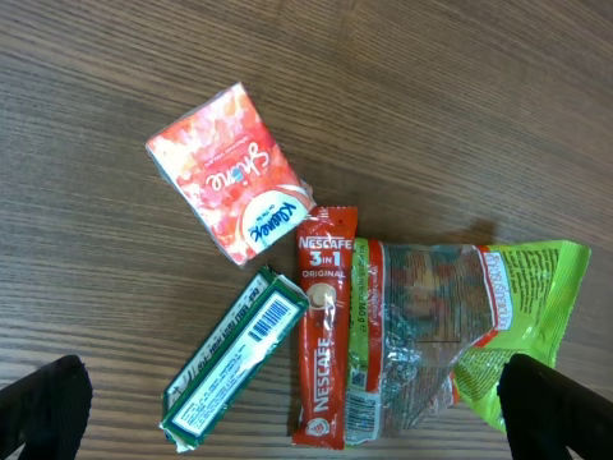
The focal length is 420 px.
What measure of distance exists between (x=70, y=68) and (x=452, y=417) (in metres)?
0.34

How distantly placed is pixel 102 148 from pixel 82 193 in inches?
0.94

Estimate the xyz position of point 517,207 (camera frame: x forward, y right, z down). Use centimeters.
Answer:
(29.8, 15.1, -1.6)

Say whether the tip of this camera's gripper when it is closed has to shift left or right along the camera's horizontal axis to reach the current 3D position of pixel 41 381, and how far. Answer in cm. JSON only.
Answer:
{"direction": "left", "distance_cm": 4.8}

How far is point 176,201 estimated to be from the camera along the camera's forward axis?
0.21 m

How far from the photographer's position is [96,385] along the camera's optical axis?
21.8cm

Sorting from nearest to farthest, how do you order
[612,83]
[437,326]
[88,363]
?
[88,363] → [437,326] → [612,83]

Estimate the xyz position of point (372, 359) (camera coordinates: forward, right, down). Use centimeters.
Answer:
(25.1, 3.9, 7.8)

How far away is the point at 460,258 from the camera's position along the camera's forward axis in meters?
0.26

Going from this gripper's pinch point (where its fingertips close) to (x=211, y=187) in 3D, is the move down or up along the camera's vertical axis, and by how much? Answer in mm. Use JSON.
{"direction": "up", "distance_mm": 54}

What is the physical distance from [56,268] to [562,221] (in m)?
0.34

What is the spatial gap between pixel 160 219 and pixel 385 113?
14.3 centimetres

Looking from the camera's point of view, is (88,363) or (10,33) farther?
(88,363)

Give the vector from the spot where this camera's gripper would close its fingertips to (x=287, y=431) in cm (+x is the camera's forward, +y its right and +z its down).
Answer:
(17.1, -0.9, 9.6)

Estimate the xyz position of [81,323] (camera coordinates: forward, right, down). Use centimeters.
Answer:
(20.9, -11.6, 4.8)

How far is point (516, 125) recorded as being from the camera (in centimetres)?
28.5

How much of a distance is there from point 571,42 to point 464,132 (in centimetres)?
10.6

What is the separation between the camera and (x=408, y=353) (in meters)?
0.25

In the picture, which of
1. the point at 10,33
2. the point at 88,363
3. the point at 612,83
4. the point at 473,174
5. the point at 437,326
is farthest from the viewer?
the point at 612,83

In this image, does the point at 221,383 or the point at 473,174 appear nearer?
the point at 221,383

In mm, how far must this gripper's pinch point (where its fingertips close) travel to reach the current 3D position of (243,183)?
118

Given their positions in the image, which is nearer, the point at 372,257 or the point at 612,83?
the point at 372,257

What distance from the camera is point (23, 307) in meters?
0.20

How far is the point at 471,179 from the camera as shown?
0.917 feet

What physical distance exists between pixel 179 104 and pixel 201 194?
0.05 metres

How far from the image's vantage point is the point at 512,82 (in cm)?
27.7

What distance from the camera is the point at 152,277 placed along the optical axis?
0.22m
